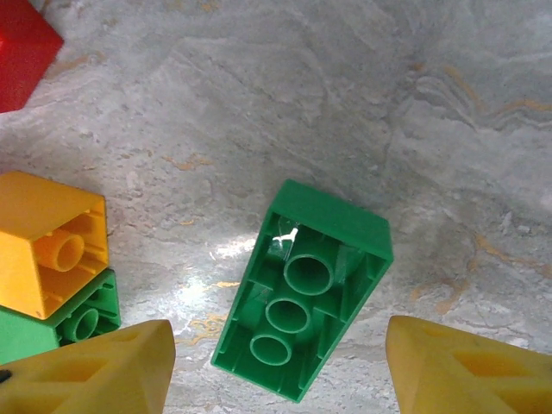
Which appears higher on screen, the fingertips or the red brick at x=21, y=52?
The red brick at x=21, y=52
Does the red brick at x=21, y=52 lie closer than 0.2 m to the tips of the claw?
Yes
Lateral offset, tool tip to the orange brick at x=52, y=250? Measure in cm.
Left 7.3 cm
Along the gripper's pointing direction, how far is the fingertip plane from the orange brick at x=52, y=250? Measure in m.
About 0.021 m
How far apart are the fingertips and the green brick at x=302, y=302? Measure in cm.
About 1.1 cm
